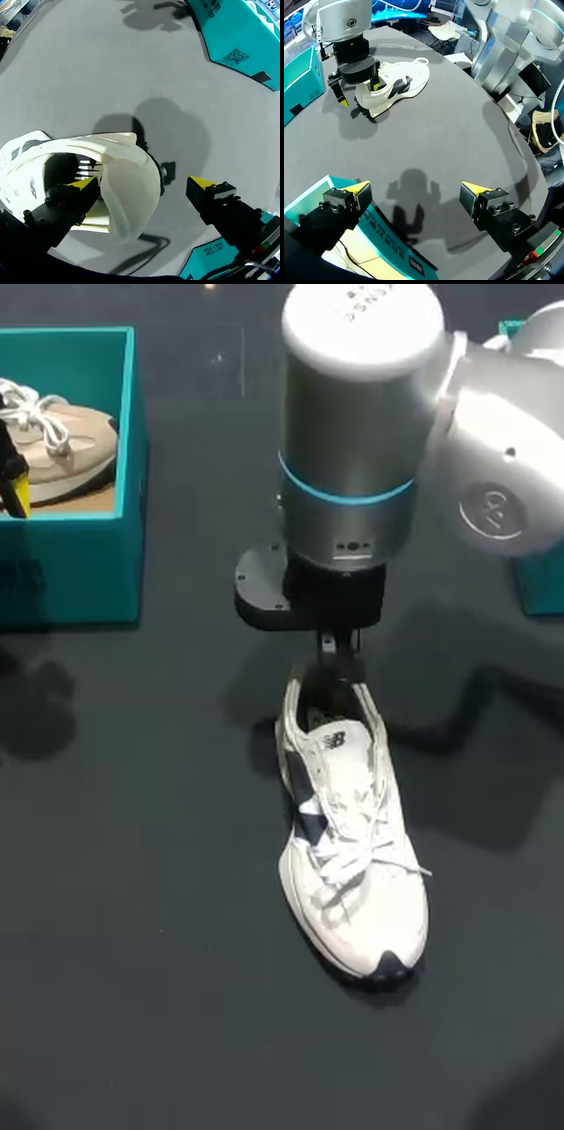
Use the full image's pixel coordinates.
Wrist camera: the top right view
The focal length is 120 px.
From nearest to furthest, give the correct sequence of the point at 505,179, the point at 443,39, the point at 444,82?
the point at 505,179 → the point at 444,82 → the point at 443,39

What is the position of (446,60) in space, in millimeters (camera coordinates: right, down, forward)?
(118, -412, 538)

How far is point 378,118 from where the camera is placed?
36.2 cm

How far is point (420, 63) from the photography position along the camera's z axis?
46.6 centimetres

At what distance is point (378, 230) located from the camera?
0.184 m

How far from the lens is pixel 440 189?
12.36 inches

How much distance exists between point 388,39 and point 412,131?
0.685 meters

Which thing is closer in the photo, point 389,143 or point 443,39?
point 389,143

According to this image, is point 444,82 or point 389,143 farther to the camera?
point 444,82

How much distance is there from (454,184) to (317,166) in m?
0.418

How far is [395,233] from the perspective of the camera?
0.249 m

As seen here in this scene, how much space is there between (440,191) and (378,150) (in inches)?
8.04

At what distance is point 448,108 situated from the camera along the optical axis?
0.416 metres

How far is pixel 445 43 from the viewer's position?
1.832m

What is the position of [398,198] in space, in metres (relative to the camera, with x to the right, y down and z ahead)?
(-0.065, 0.151, 0.289)

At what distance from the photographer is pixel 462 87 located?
47.2 centimetres

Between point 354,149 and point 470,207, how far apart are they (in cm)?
33.3

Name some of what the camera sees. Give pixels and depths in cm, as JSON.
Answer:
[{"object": "white shoe", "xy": [396, 81], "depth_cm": 32.4}]
